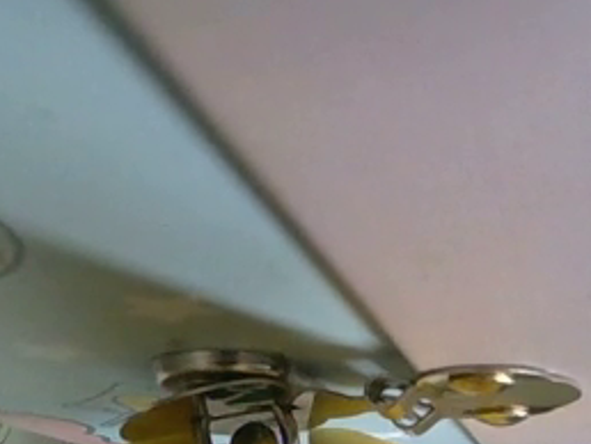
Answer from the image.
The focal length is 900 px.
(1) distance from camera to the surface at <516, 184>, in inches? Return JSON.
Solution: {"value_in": 2.2}
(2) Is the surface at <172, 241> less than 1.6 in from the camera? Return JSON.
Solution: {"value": false}
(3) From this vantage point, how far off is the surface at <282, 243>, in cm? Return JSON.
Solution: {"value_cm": 6.3}
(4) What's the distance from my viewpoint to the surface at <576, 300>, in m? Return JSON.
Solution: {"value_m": 0.072}
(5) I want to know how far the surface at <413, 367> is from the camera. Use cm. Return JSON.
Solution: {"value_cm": 8.6}
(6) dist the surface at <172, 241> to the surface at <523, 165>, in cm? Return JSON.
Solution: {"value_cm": 2.4}
